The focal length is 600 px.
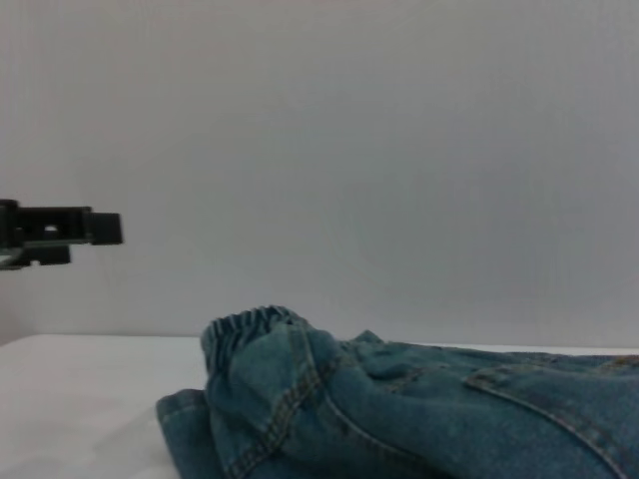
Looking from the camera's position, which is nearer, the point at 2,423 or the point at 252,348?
the point at 252,348

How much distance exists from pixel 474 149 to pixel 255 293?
25.4cm

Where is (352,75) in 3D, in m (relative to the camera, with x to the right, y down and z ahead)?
(0.020, -0.126, 0.461)

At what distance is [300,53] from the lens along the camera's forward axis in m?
0.48

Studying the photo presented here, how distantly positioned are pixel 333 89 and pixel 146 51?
198mm

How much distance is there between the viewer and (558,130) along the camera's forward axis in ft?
1.29

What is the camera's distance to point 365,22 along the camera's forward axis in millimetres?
444

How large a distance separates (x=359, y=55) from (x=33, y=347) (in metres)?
0.51

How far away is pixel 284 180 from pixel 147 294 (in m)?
0.23

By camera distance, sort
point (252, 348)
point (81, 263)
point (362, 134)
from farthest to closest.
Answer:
point (81, 263) → point (362, 134) → point (252, 348)

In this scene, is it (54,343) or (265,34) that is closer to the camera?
(265,34)

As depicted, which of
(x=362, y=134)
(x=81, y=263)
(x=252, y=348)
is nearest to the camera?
(x=252, y=348)

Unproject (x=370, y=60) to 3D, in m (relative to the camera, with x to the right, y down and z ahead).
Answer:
(0.033, -0.134, 0.450)

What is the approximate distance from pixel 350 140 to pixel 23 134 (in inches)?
15.85

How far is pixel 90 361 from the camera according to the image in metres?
0.60

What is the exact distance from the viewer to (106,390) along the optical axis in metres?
0.52

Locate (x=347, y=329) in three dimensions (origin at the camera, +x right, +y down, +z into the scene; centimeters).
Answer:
(1.9, 7.9, 53.1)

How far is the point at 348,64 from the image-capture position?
46.0 cm

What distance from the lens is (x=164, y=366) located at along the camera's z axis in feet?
1.80

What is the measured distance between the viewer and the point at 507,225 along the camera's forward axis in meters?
0.43

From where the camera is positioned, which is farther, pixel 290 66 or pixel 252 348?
pixel 290 66

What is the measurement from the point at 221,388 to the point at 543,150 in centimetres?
25.5

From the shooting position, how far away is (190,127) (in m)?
0.56
